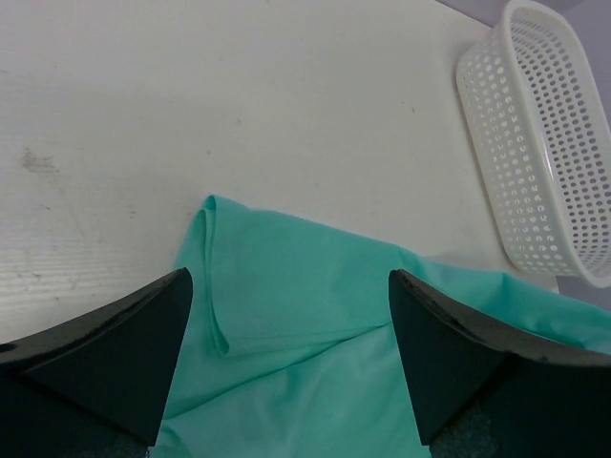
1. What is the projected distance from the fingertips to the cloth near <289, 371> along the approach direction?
1.6 centimeters
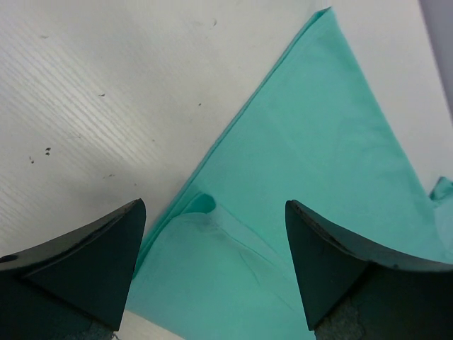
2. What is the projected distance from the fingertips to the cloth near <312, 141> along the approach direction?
13.8 centimeters
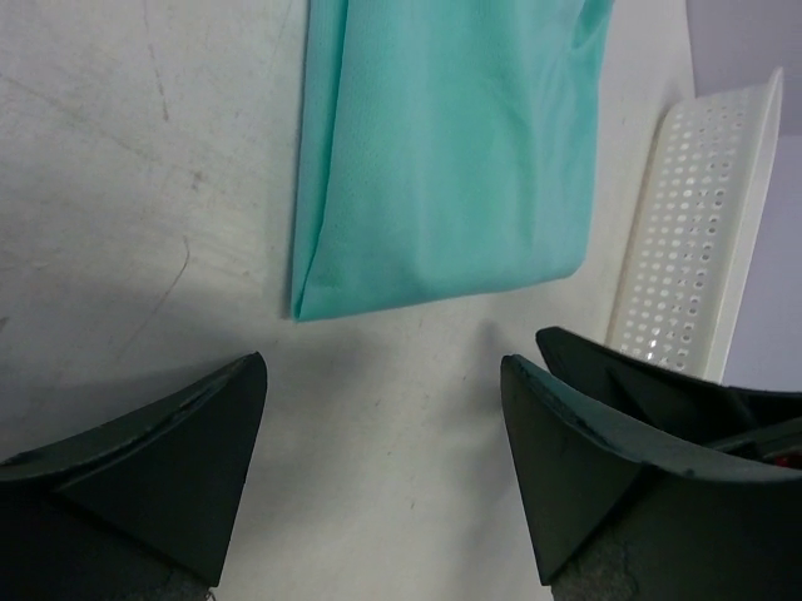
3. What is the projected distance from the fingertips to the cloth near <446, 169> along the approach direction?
7.2 centimeters
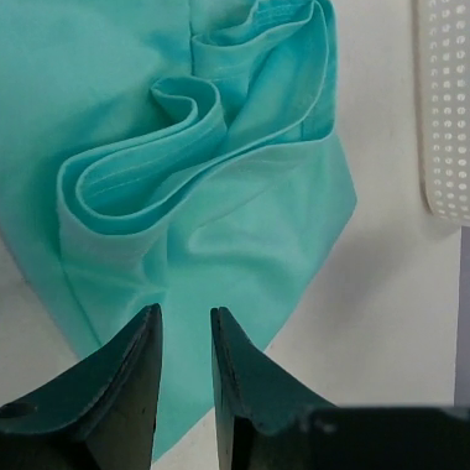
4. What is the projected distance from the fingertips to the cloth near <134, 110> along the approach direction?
9.6 centimeters
